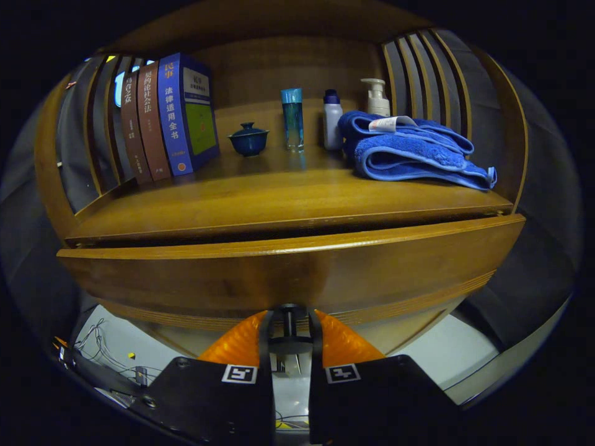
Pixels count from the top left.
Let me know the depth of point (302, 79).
32.8 cm
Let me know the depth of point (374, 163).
17.6 cm
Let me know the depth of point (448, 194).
14.7 cm
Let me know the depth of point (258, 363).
6.8 cm
